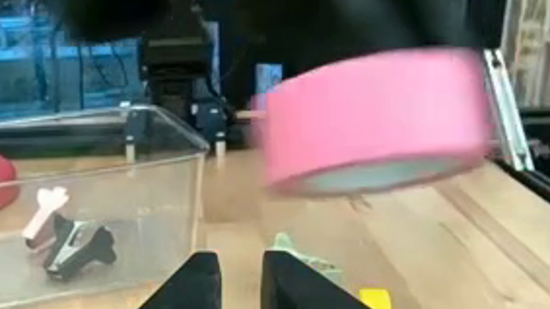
How far back from the lens is the surface at (329, 220), in cm? Leave out the unit.
Answer:
58.5
How far back from the lens is the surface at (517, 259), in cm? Leave out the unit.
Answer:
52.8
How far back from the lens is the surface at (208, 164), in cm? Leave out the unit.
Answer:
71.9
How far back from the lens is the surface at (446, 290), in cm? Leave out the unit.
Answer:
47.9
How far back from the lens is the surface at (34, 226), in cm? Leave out the unit.
Answer:
40.2
How far back from the lens is the surface at (28, 32), in cm? Leave out the unit.
Answer:
325.9
